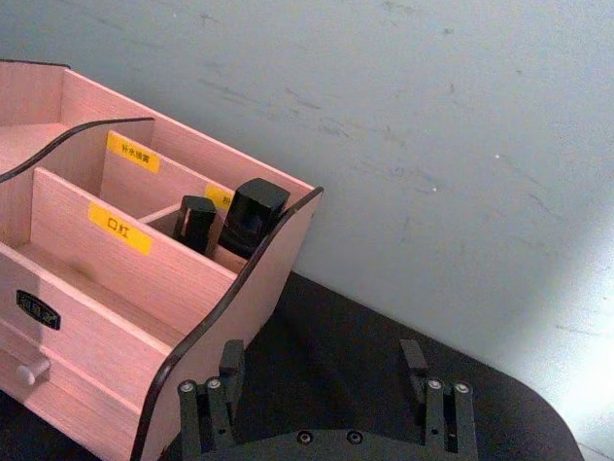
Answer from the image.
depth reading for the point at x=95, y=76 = 44.0 centimeters.
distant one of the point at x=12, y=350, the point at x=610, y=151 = The point at x=610, y=151.
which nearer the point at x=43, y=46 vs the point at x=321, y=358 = The point at x=321, y=358.
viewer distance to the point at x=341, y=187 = 40.9 centimeters.
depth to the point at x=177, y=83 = 41.6 centimeters.
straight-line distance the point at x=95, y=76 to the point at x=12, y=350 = 33.5 centimeters.
